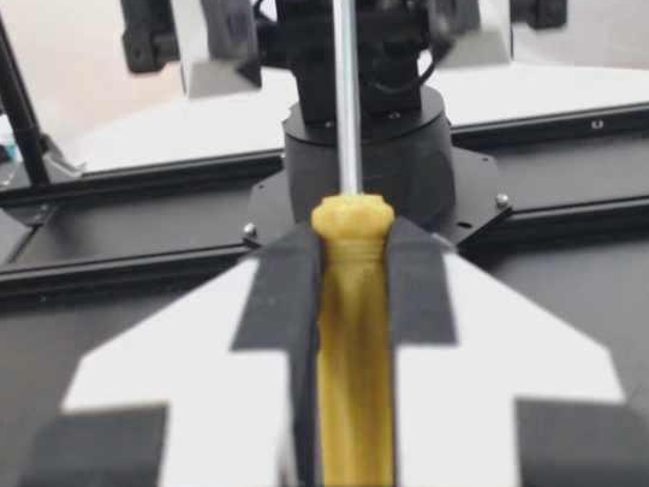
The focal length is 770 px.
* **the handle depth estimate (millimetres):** 121
